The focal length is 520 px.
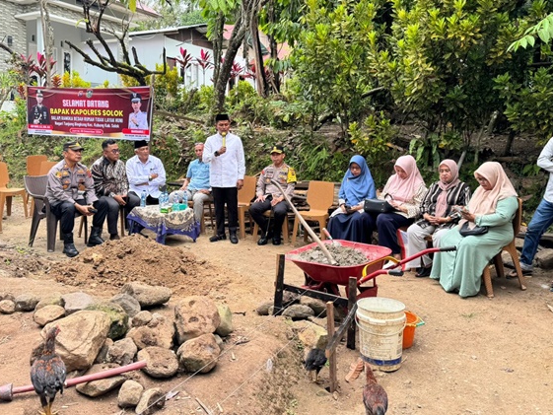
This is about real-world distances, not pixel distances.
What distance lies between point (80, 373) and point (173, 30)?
2087cm

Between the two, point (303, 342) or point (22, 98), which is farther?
point (22, 98)

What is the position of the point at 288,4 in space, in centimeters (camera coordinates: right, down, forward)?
(24, -413, 1065)

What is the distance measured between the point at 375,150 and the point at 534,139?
2.56m

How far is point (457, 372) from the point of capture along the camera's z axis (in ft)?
12.8

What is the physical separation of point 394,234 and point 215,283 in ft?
7.93

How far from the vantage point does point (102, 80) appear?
22.7m

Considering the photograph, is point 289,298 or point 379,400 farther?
point 289,298

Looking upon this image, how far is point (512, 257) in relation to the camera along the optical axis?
5.75 m

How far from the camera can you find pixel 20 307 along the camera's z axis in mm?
3946

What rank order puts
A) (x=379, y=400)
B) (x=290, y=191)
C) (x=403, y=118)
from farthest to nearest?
(x=403, y=118) > (x=290, y=191) > (x=379, y=400)

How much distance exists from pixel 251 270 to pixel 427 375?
294 centimetres

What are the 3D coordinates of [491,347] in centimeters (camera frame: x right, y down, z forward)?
(176, 115, 433)

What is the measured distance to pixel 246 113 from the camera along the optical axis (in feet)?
38.0

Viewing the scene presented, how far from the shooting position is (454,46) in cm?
691

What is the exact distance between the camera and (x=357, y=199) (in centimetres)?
716

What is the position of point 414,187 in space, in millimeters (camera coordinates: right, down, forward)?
(1762, -252, 6717)

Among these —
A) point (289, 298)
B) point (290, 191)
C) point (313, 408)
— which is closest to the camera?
point (313, 408)

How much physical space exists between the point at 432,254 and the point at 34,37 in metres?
19.5

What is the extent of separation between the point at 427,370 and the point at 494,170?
254 cm

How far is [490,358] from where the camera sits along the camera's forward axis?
13.6 ft

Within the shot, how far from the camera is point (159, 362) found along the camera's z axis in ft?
10.1
